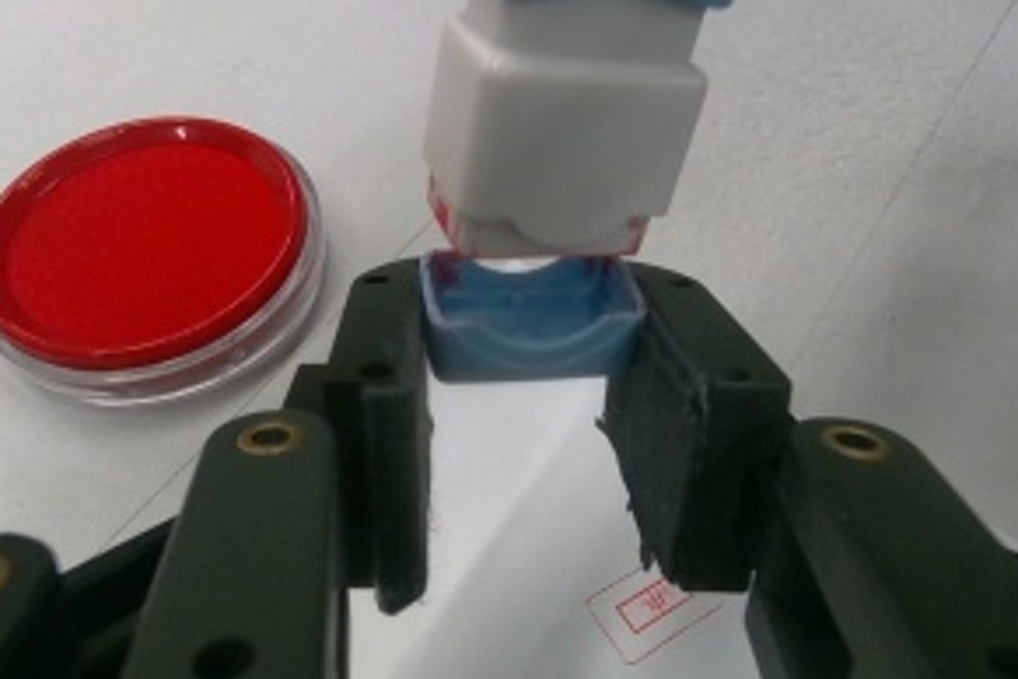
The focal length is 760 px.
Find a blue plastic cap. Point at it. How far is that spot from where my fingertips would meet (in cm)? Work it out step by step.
Where the fingertips would meet: at (502, 366), depth ≈ 10.8 cm
Blue plastic cap: at (536, 323), depth ≈ 8.3 cm
Ahead = object depth - fingertip depth = 8.3 - 10.8 = -2.5 cm
Right of the fingertips ≈ 0.3 cm
Down from the fingertips ≈ -0.4 cm
Total distance = √(ahead² + right² + down²) = √((-2.5)² + 0.3² + (-0.4)²) = 2.5 cm
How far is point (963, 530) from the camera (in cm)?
6.5
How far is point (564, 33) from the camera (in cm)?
7.0
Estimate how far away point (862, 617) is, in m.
0.060
